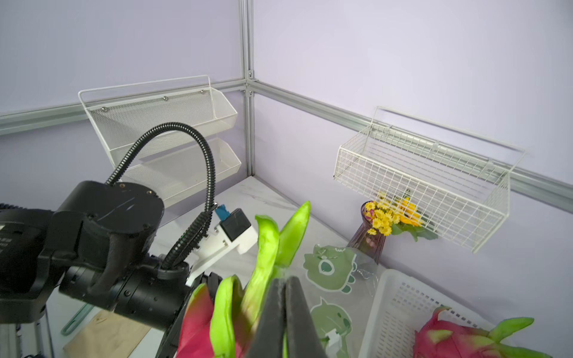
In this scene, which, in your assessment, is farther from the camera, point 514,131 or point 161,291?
point 514,131

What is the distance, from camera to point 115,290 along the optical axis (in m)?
0.190

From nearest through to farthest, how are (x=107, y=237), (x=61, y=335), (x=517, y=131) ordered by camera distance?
(x=107, y=237) < (x=517, y=131) < (x=61, y=335)

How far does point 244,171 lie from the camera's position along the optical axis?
967mm

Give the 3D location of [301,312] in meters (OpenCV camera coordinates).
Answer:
(0.007, 0.046, 0.071)

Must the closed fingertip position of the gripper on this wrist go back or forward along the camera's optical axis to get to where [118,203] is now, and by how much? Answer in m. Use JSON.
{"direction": "forward", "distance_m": 0.075}

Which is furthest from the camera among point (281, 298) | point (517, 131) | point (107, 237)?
point (517, 131)

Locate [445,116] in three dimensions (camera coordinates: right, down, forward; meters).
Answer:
(0.334, -0.112, 0.411)

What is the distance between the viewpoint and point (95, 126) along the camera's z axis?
0.427 meters

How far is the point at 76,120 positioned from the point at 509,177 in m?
0.873

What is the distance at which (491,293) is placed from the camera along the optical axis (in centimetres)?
47.8

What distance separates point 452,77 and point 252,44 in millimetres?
590

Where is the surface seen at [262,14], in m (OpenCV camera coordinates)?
(-0.063, -0.466, 0.626)

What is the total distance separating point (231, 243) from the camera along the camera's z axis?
0.242 m

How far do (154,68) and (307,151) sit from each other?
1.651 ft

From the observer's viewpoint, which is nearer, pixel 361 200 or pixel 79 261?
pixel 79 261

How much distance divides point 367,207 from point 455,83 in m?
0.290

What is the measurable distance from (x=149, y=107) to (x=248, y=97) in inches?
13.82

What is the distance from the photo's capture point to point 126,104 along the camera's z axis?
511mm

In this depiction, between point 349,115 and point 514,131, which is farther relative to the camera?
point 349,115

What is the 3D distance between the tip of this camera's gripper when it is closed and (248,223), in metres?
0.164

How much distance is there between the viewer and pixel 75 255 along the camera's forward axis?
0.167 m

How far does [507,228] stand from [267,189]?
28.37 inches

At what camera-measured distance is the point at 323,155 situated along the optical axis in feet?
2.187

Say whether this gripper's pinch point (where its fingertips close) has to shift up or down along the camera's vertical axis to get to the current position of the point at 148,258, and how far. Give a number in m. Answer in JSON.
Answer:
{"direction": "down", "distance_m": 0.033}

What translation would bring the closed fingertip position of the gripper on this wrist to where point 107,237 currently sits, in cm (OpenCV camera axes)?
(-13.6, -0.6, 5.9)

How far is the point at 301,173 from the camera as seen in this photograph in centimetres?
76.8
